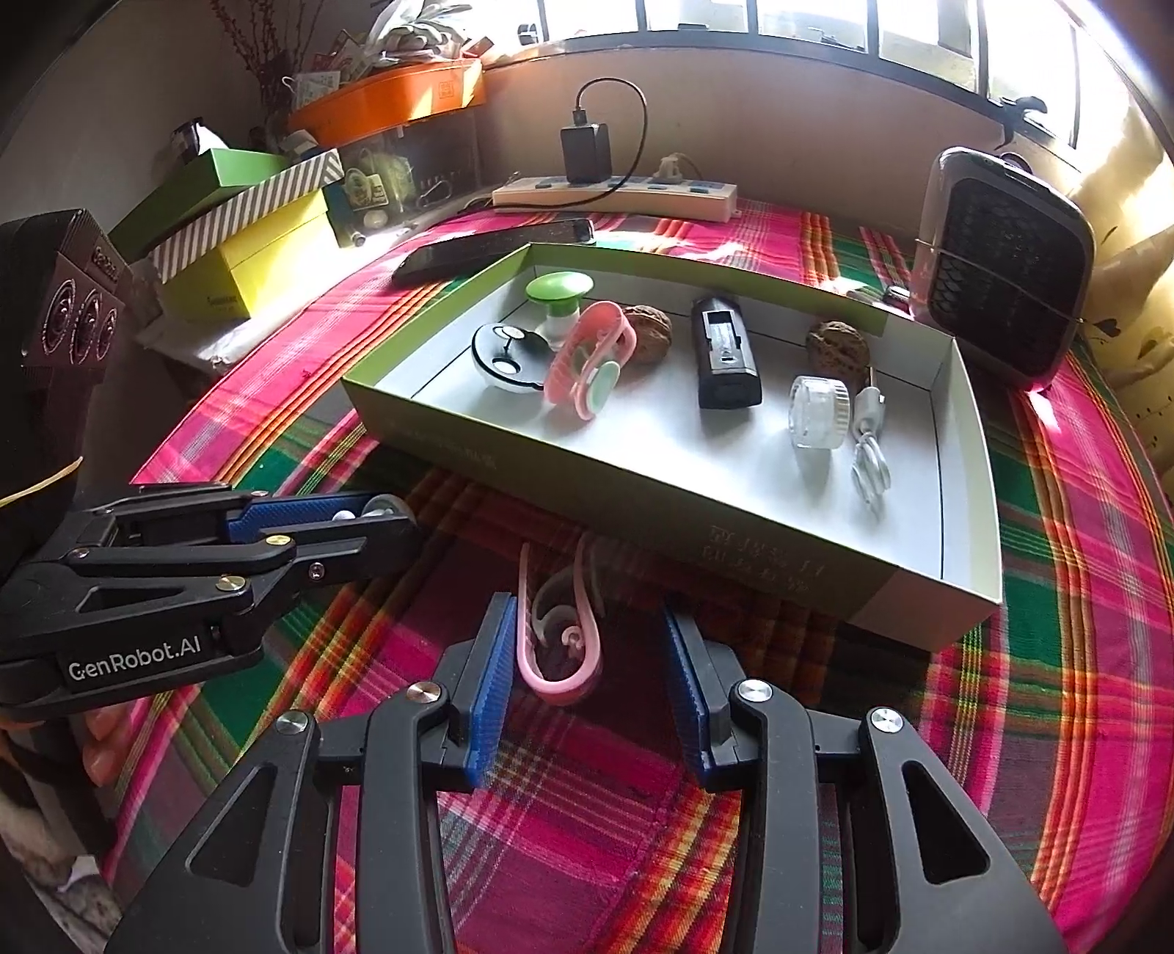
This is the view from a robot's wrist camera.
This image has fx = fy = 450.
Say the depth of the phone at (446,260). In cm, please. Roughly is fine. It's 31 cm away.
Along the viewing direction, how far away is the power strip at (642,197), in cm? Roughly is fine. Roughly 36 cm from the viewpoint.
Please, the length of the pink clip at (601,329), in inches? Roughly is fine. It measures roughly 2 in.
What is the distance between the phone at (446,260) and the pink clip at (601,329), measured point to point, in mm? I get 208 mm.
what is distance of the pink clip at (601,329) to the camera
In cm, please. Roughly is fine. Roughly 18 cm from the viewpoint.
